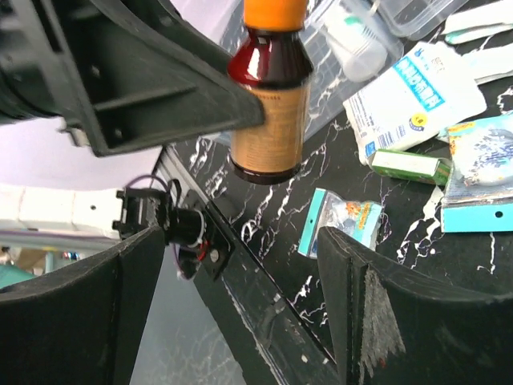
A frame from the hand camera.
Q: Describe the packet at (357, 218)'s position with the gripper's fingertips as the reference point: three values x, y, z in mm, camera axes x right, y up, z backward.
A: (107, -6, -162)
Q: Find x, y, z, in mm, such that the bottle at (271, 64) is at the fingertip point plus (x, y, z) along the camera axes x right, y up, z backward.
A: (15, 77, 5)
